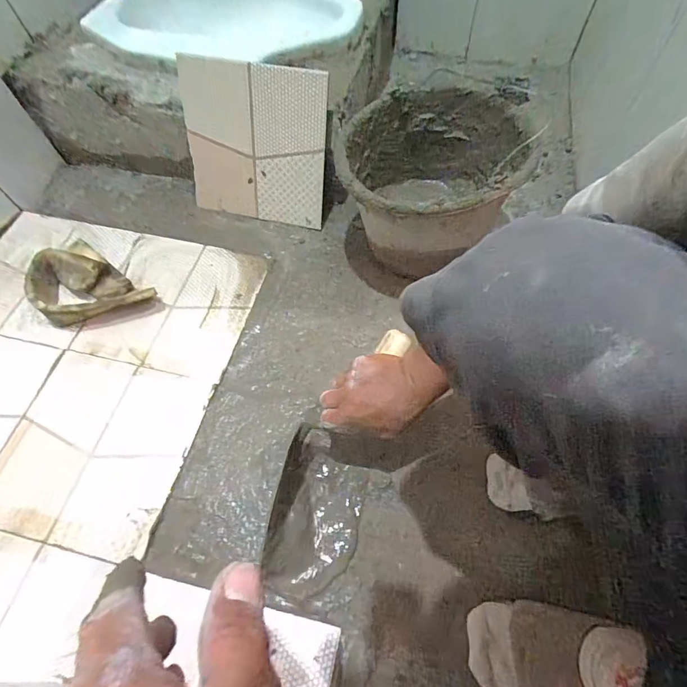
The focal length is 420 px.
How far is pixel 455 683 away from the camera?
0.442 meters

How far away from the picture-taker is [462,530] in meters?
0.514

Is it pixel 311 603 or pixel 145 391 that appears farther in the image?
pixel 145 391

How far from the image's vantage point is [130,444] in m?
0.572

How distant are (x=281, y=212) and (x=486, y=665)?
722 mm

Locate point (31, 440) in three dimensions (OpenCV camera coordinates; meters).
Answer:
(-0.433, 0.135, 0.579)

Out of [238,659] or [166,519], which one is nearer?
[238,659]

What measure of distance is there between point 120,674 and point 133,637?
0.76 inches

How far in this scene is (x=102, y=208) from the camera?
0.858 m

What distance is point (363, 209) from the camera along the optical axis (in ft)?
1.997

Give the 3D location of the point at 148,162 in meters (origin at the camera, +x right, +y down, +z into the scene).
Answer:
(-0.391, -0.363, 0.837)

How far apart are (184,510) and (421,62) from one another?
121.3 cm

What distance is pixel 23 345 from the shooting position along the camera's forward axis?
657 mm

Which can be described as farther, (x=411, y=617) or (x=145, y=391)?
(x=145, y=391)

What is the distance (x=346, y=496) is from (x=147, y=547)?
25.1cm

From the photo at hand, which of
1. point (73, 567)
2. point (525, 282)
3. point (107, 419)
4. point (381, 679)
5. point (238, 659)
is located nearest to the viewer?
point (238, 659)

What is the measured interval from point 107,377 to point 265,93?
0.507m

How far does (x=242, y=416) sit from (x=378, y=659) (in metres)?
0.332

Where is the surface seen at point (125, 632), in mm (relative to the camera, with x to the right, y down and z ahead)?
(-70, 93, 134)

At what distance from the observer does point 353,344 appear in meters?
0.659

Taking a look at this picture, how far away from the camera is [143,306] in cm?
69.0

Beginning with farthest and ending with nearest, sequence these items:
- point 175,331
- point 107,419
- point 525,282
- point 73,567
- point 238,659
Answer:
1. point 175,331
2. point 107,419
3. point 73,567
4. point 525,282
5. point 238,659

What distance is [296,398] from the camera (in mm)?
609
